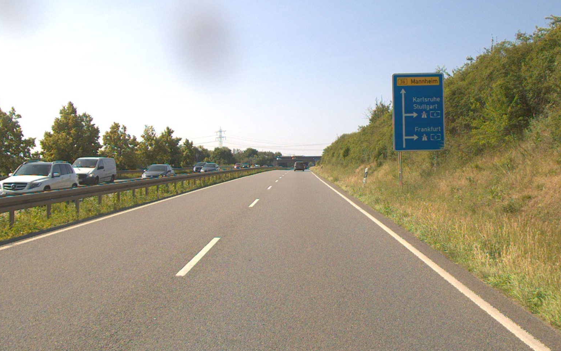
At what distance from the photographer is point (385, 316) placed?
5.85 meters

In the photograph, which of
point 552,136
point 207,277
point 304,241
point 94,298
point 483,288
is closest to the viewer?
point 94,298

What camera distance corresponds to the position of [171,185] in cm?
3342

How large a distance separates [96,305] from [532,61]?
2093 centimetres

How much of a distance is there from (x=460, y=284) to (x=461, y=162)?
1818 centimetres

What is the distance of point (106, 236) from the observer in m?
12.0

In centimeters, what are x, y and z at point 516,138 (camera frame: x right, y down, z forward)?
(893, -131, 2165)

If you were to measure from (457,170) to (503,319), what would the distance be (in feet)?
64.0

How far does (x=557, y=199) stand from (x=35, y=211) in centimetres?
1287

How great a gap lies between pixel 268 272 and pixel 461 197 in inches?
528

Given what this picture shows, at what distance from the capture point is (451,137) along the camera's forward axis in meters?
24.8

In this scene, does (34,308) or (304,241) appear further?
(304,241)

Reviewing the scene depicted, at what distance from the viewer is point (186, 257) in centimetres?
939

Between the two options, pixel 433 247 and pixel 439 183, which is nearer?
pixel 433 247

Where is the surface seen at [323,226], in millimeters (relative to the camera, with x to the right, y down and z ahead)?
(1009, 1133, 13553)

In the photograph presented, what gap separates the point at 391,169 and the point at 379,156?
7.72 meters

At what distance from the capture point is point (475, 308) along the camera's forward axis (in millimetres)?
6052

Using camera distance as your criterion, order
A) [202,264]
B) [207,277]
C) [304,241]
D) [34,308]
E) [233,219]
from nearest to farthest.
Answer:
1. [34,308]
2. [207,277]
3. [202,264]
4. [304,241]
5. [233,219]

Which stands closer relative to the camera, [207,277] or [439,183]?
[207,277]

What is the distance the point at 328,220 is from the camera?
49.2 feet

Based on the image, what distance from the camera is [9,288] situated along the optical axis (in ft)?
23.6

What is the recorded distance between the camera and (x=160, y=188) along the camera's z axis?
28.6 meters

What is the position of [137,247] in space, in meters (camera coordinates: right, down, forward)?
(-2.46, 1.19, 10.28)
